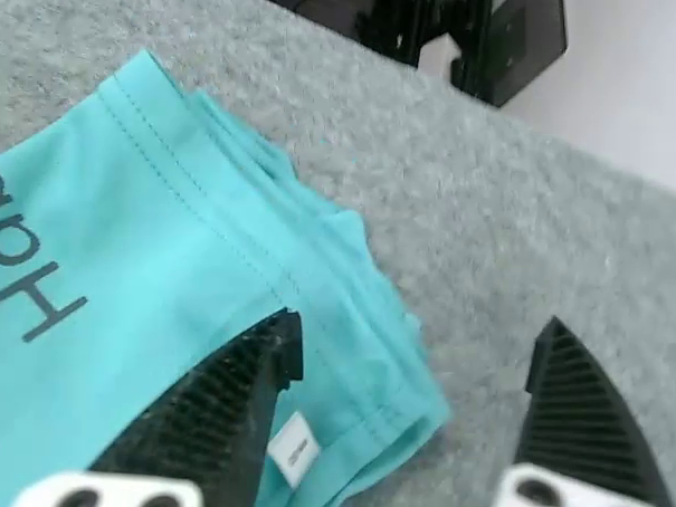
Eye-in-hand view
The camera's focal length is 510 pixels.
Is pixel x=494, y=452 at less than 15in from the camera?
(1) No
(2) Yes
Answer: (2)
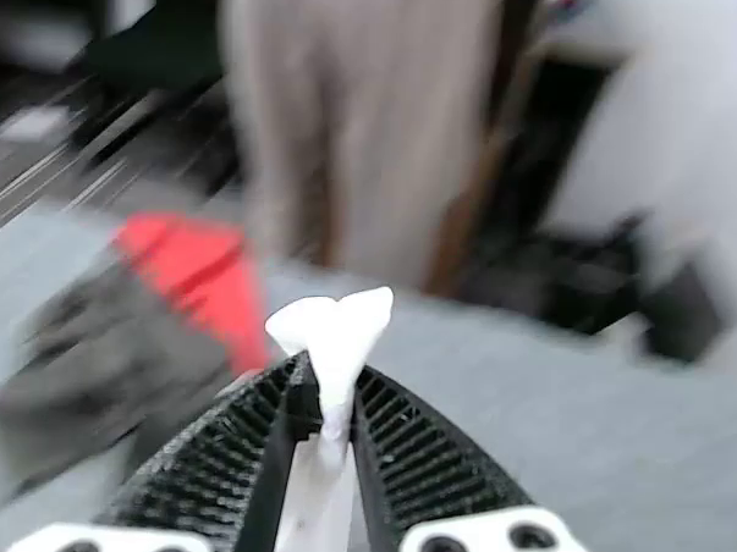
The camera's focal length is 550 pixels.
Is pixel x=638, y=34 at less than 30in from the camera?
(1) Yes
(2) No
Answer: (2)
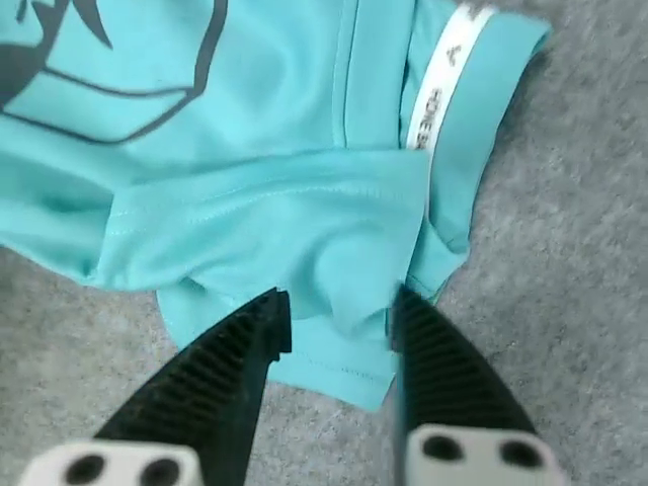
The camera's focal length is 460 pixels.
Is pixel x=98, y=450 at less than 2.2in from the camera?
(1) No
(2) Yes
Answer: (1)
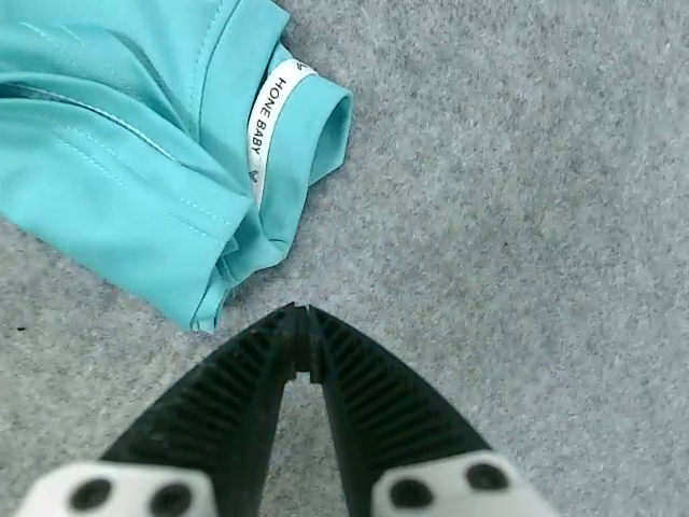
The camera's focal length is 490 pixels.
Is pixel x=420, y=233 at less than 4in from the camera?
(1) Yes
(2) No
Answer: (2)
